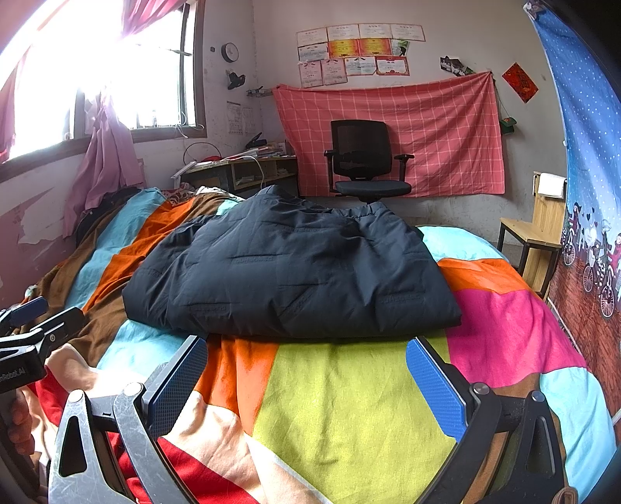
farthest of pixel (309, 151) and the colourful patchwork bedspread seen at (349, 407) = pixel (309, 151)
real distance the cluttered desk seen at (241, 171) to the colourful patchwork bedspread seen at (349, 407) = 1.17 m
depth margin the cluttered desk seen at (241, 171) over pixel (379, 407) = 0.92 m
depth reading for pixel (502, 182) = 1.36 m
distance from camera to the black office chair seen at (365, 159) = 1.59 m
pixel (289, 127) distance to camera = 1.73 m
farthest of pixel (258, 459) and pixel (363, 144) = pixel (363, 144)
